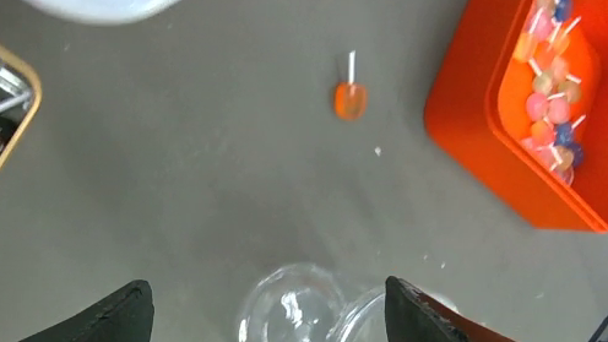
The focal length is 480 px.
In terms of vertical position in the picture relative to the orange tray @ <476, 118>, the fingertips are further down.
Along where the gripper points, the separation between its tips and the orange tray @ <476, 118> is 0.176 metres.
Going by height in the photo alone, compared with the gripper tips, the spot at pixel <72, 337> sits lower.
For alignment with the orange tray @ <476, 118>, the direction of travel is right.
